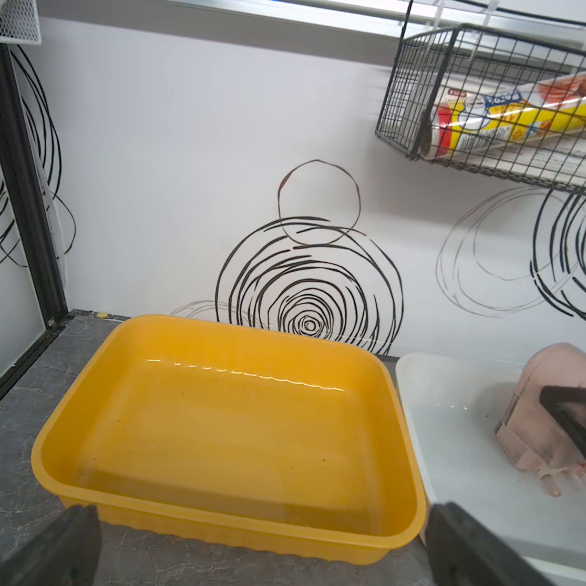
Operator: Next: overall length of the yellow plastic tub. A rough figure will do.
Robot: ~35 cm.
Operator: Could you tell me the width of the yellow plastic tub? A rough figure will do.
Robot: ~24 cm.
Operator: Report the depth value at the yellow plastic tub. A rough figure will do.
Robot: ~42 cm.
